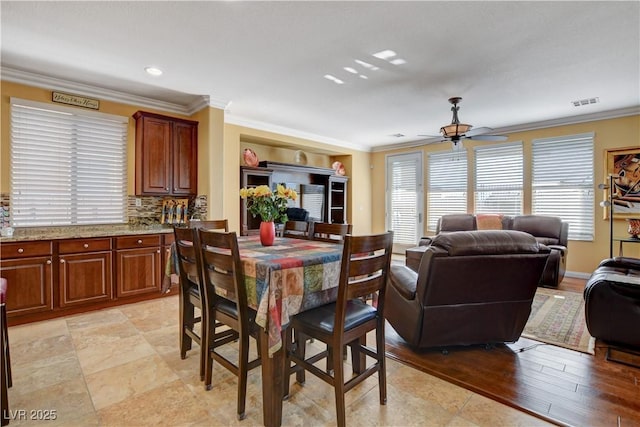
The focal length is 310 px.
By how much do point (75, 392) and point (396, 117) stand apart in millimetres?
5083

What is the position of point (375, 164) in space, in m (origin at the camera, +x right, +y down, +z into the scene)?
(1.41, -1.24, 7.95)

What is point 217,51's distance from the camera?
9.70 ft

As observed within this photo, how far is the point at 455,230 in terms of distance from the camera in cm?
599

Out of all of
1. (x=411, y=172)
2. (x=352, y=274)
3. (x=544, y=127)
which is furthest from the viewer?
(x=411, y=172)

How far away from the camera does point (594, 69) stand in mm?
3336

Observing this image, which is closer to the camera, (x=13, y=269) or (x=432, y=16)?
(x=432, y=16)

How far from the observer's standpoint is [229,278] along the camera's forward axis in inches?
70.1

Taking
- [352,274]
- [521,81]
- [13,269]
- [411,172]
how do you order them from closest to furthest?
[352,274], [13,269], [521,81], [411,172]

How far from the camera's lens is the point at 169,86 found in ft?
12.4

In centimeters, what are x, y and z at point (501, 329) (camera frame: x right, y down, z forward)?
(144, 92, 249)

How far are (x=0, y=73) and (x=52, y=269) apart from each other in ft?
6.91

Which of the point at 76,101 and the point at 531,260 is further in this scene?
the point at 76,101

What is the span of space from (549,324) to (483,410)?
1872 millimetres

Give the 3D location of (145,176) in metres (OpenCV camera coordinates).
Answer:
(-2.23, -0.47, 4.01)

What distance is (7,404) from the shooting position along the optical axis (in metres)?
1.75

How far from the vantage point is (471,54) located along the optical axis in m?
3.00

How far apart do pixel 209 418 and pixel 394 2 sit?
2913mm

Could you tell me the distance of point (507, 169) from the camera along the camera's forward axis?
595 cm

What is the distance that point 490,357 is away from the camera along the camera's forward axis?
244 cm

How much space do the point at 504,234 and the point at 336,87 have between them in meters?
2.60

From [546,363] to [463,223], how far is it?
12.8 ft

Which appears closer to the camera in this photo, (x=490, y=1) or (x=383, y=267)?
(x=383, y=267)
